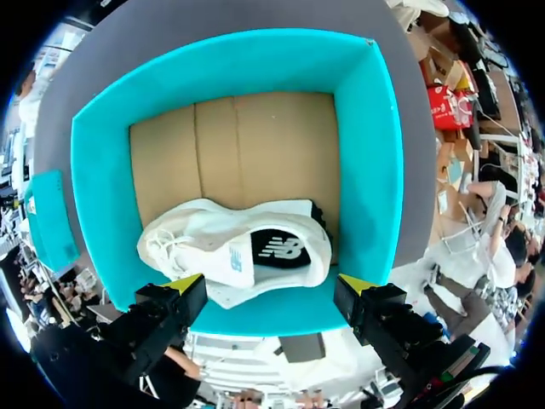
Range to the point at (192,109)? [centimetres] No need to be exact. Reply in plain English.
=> The point at (192,109) is at a depth of 23 centimetres.
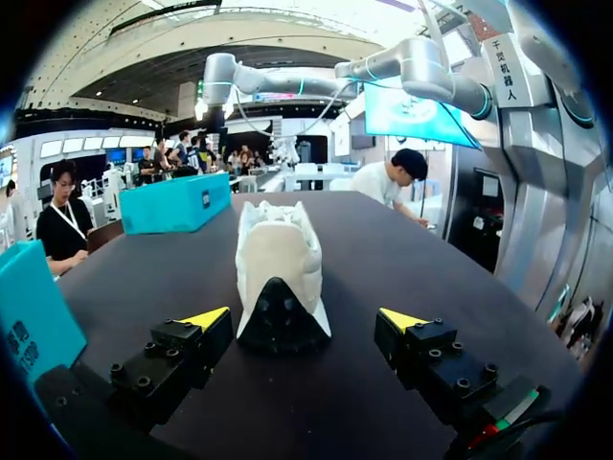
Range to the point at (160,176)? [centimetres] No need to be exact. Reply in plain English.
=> The point at (160,176) is at a depth of 252 centimetres.
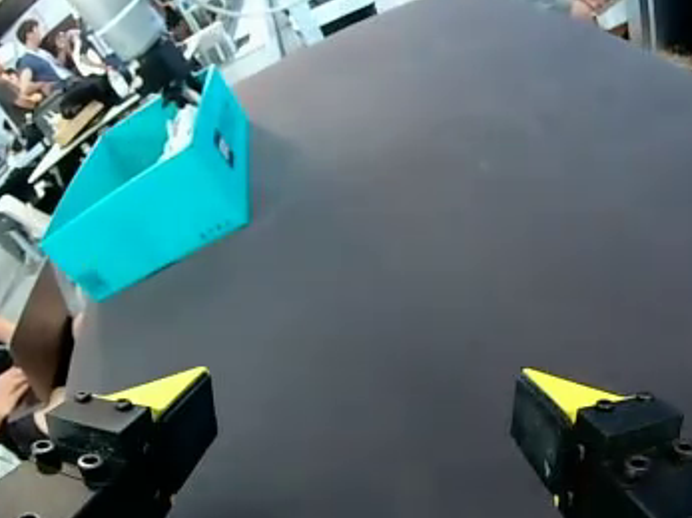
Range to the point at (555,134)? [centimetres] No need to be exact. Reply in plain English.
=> The point at (555,134) is at a depth of 43 centimetres.
